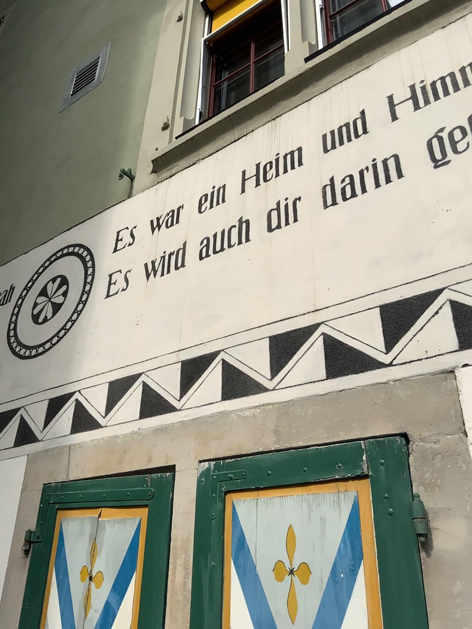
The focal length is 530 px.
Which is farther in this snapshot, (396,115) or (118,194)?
(118,194)

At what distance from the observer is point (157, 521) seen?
1.78m

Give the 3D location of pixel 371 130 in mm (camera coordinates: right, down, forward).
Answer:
(505, -659, 1945)

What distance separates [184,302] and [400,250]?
90 cm

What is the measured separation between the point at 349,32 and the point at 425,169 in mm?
1172

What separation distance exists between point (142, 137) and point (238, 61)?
2.58 ft

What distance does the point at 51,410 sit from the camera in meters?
2.38

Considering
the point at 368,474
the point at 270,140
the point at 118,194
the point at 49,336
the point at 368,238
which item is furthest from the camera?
the point at 118,194

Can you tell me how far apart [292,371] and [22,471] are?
4.50ft

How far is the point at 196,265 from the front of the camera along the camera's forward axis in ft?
7.27

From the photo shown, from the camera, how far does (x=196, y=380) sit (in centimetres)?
195

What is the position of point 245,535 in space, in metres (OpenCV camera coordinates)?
(0.03, 0.68, 1.57)

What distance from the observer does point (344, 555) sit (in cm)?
139

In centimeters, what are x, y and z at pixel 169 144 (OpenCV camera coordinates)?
(-34, -85, 273)

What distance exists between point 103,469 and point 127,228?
1.20m

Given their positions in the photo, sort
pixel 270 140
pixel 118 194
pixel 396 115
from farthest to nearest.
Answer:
pixel 118 194, pixel 270 140, pixel 396 115

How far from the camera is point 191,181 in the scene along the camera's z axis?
252cm

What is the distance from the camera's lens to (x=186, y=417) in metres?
1.90

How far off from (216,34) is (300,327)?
2351 millimetres

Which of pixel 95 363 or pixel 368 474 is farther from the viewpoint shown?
pixel 95 363

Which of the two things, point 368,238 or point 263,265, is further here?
point 263,265

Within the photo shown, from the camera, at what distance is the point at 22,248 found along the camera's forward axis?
11.2ft

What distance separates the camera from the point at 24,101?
15.0 feet
